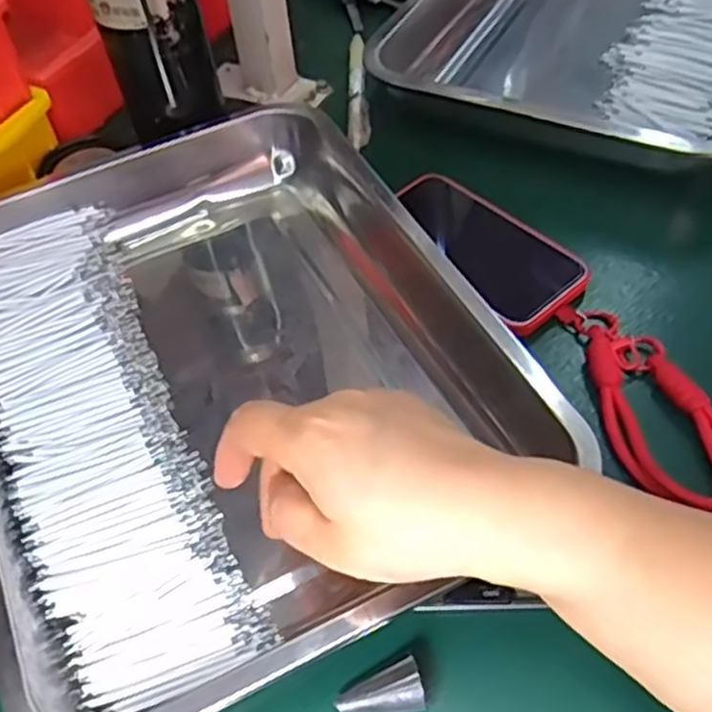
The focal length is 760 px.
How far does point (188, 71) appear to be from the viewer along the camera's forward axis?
50.9cm

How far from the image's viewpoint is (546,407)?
346 millimetres

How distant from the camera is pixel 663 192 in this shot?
0.502 m

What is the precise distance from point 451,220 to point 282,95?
0.191m

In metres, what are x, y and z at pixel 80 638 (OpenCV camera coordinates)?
(-0.117, 0.120, 0.318)

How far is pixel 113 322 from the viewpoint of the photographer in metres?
0.424

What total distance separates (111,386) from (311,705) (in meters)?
0.188

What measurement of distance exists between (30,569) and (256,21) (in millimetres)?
397

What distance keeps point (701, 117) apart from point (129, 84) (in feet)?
1.230

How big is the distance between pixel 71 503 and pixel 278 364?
0.442 feet

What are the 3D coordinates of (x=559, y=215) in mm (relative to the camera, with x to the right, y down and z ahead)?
(147, -100, 557)

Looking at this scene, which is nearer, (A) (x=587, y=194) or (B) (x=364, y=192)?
(B) (x=364, y=192)

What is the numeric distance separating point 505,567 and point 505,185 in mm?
370

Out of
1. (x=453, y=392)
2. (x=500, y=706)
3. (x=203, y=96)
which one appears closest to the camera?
(x=500, y=706)

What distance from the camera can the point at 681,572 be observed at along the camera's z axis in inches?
9.70

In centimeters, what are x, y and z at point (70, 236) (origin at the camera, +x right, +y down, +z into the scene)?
(-17.5, -7.2, 48.3)

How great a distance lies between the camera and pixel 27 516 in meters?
0.348

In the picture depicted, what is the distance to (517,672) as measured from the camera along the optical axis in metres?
0.307

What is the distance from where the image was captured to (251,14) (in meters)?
0.549

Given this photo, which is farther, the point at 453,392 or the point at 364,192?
the point at 364,192

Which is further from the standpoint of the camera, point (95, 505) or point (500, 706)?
point (95, 505)

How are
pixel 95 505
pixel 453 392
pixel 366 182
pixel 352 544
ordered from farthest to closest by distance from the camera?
pixel 366 182 → pixel 453 392 → pixel 95 505 → pixel 352 544

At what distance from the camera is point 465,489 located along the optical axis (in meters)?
0.257
